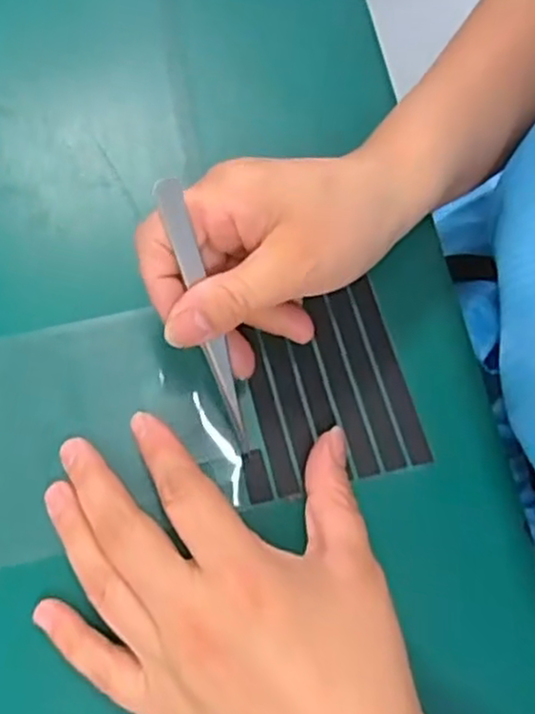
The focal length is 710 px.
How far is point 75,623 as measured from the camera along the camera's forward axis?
295mm

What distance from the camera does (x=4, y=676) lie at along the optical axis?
0.349m

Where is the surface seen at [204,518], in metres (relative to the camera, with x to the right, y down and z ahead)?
(-0.026, 0.056, 0.283)

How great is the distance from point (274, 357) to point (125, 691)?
0.142 m

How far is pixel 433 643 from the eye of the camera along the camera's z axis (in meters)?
0.319

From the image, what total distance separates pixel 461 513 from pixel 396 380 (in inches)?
2.34

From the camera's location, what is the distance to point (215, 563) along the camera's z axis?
27.5 centimetres

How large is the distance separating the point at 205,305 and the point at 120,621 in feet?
0.388

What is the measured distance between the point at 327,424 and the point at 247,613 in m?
0.099

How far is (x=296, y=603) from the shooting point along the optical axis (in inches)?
10.84

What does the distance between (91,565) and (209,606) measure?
0.050 m

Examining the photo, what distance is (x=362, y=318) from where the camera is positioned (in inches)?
13.71

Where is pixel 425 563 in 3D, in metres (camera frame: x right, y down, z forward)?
(0.060, 0.078, 0.330)

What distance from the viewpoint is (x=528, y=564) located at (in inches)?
13.68

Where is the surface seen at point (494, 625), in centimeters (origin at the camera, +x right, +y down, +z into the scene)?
(8.6, 10.0, 33.3)

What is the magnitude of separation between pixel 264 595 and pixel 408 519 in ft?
0.285

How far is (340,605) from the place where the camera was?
11.00 inches

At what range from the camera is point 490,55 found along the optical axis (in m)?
0.329
